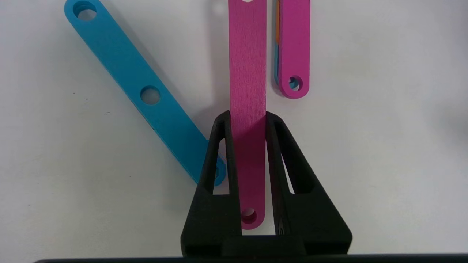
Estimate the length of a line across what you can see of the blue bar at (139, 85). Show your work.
Actual size ≈ 1.8 cm
Edge pixels: (126, 95), (155, 73)
Size in pixels = sqrt((155 - 126)^2 + (95 - 73)^2) = 36 px
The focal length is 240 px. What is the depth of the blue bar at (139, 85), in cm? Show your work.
Depth = focal length * actual size / size in pixels = 240 * 1.8 / 36 = 12.0 cm
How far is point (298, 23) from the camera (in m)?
0.146
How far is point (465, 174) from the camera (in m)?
0.191
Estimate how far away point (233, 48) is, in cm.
10.9
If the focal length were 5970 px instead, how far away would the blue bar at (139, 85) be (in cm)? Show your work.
Depth = focal length * actual size / size in pixels = 5970 * 1.8 / 36 = 298.5 cm
